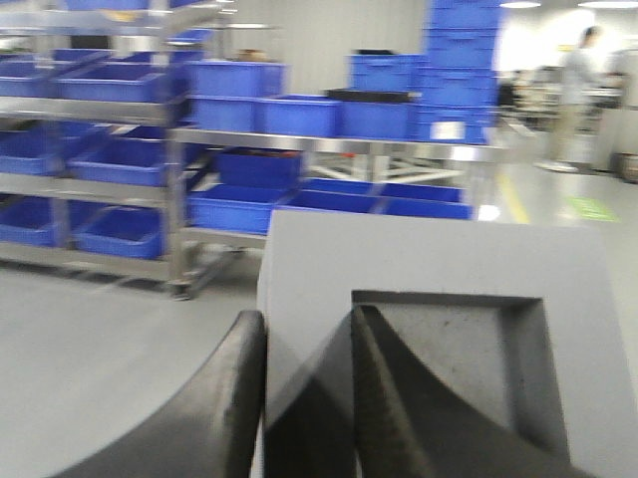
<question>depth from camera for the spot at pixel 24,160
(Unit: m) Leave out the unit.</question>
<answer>2.7</answer>
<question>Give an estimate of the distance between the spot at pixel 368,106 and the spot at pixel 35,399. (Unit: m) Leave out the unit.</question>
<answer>1.7</answer>
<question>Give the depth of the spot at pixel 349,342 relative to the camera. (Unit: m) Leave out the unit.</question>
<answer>0.1</answer>
